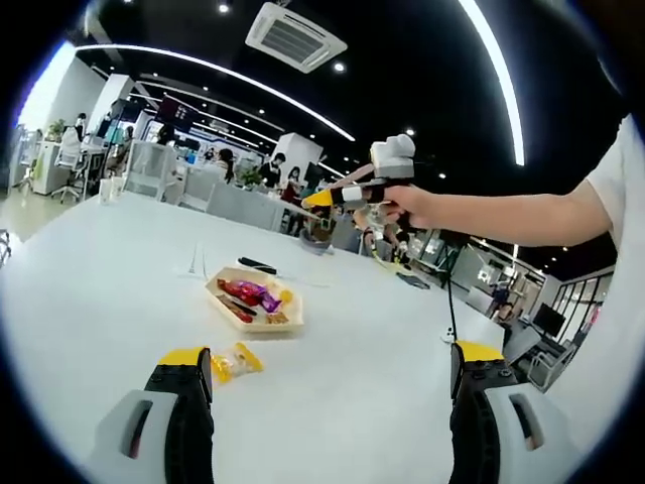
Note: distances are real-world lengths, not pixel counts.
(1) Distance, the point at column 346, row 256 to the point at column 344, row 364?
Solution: 0.997 m
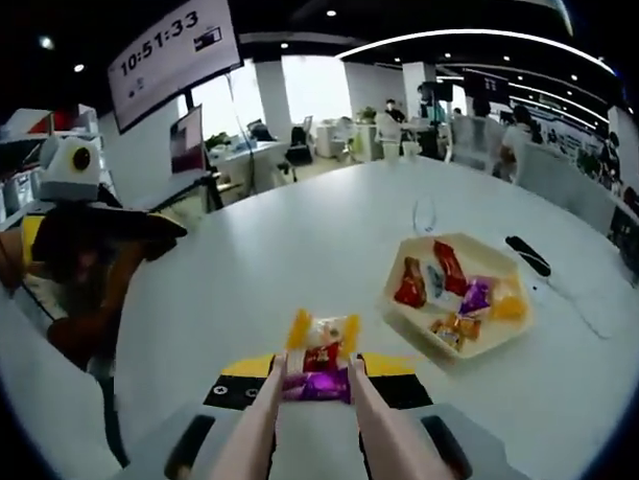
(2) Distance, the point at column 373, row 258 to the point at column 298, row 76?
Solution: 5.264 m
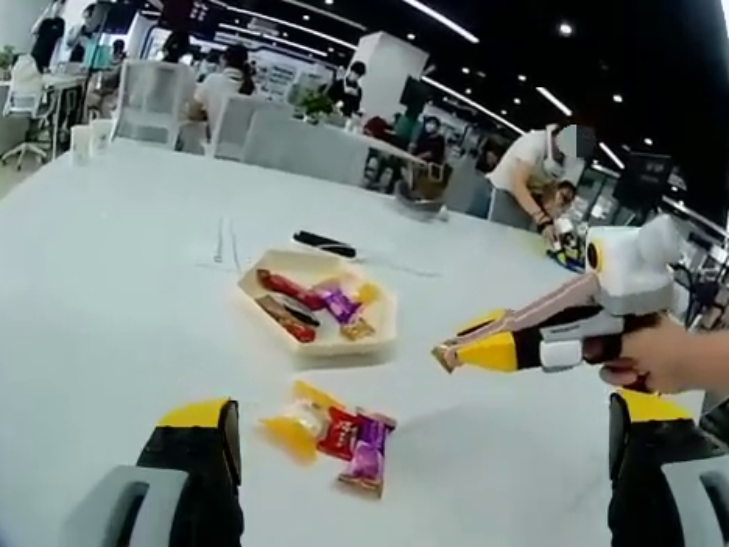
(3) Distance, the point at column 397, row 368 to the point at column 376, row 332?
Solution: 0.057 m
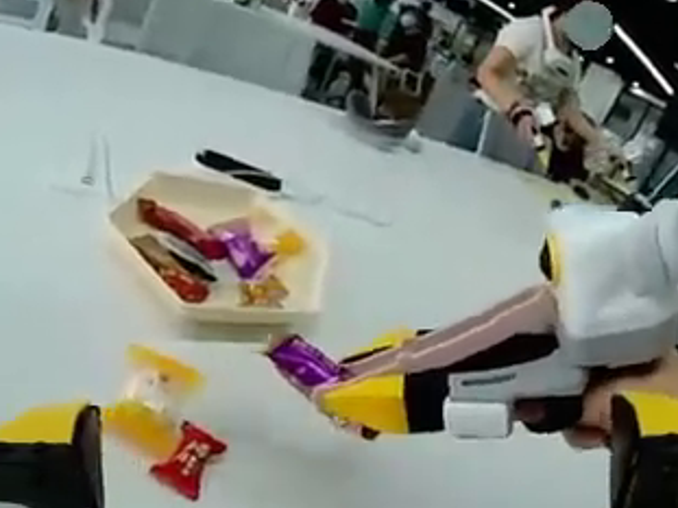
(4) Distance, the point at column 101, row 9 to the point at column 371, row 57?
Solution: 2.246 m
